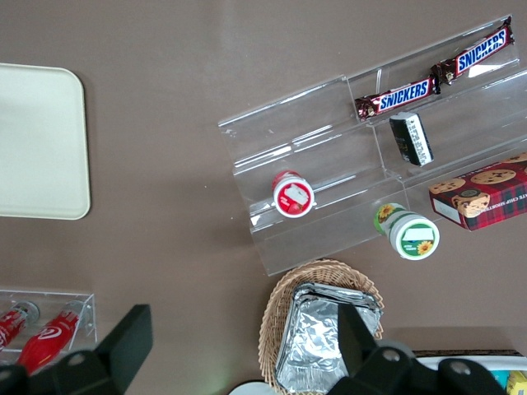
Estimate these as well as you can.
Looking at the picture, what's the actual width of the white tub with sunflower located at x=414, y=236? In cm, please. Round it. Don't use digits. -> five centimetres
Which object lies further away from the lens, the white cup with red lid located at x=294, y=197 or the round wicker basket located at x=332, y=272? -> the round wicker basket
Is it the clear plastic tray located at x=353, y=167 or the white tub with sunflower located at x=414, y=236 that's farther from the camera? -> the clear plastic tray
